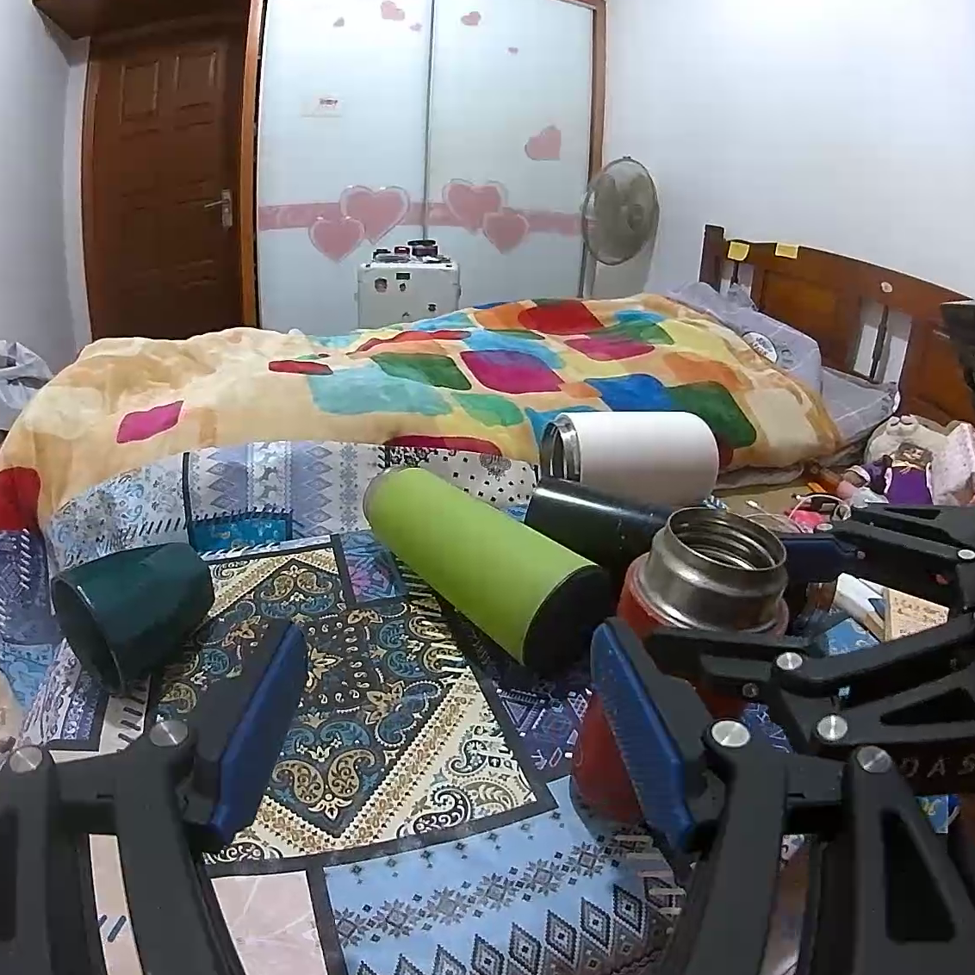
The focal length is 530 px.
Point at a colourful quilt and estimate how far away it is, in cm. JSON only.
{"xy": [450, 367], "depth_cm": 83.3}
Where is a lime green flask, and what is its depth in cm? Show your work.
Pixel: (485, 565)
Opposite edges: (455, 609), (512, 517)
Size in the image = √((512 - 455)² + (609 - 517)²) = 108 px
Actual size ≈ 6.0 cm
Distance = focal length · actual size / size in the image = 530 · 6.0 / 108 = 29.4 cm
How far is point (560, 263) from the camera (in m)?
2.223
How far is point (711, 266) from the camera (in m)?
1.557
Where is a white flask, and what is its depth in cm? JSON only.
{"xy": [632, 446], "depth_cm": 38.2}
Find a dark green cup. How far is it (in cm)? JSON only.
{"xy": [133, 610], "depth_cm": 22.9}
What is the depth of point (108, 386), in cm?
65.6
